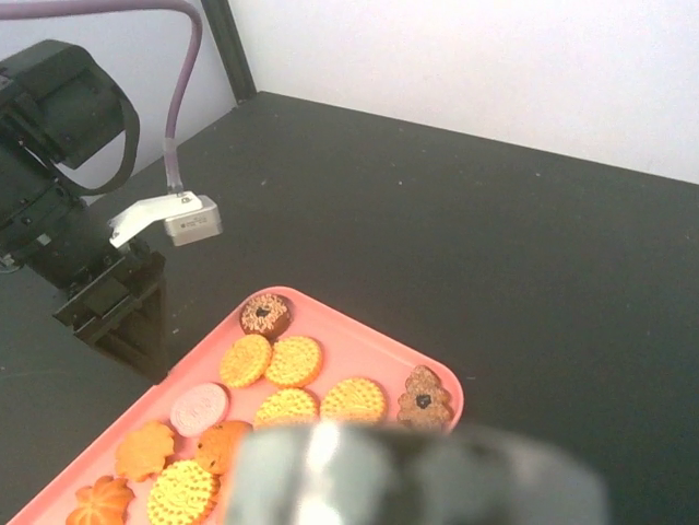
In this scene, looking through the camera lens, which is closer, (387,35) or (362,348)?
(362,348)

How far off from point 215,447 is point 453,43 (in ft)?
1.65

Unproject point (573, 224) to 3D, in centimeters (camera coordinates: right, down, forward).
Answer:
(22.2, -3.7, 45.4)

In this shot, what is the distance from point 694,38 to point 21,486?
2.214 ft

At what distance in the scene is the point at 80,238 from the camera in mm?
329

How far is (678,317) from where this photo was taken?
1.186 ft

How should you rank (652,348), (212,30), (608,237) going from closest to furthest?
(652,348), (608,237), (212,30)

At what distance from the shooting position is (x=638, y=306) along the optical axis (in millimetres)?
375

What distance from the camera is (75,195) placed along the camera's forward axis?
1.077 feet

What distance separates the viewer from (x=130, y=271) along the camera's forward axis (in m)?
0.35

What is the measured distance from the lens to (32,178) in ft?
0.99

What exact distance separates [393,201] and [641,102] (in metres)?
0.28

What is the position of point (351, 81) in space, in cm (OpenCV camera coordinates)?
(0.3, -26.6, 69.5)

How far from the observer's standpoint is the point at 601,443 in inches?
12.05

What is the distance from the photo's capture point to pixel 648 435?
0.995 ft

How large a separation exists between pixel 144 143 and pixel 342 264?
0.46m

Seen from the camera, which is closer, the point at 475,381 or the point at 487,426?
the point at 487,426

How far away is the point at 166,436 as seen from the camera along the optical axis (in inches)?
13.79

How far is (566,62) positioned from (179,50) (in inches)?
21.49

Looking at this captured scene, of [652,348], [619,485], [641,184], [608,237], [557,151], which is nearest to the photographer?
[619,485]

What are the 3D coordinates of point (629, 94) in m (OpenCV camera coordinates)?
(0.294, -0.176, 0.477)

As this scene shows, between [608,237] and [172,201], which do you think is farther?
[608,237]

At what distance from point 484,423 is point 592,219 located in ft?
0.81
